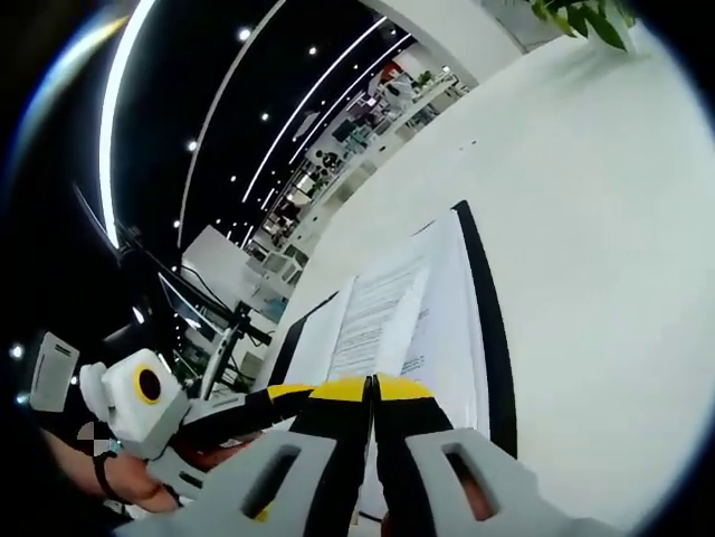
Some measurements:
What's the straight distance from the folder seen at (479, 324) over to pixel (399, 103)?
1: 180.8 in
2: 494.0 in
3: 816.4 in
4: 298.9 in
1
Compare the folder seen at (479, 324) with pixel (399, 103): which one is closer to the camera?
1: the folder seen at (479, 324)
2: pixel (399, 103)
1
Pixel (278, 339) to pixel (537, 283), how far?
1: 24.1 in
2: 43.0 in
1
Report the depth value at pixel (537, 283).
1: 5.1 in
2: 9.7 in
1
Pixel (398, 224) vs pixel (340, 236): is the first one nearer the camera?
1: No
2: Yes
2
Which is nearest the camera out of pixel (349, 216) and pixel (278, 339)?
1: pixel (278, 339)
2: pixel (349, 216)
1
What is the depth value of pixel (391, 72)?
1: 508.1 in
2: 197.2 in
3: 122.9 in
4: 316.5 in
2
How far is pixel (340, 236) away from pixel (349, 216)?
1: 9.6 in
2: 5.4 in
2
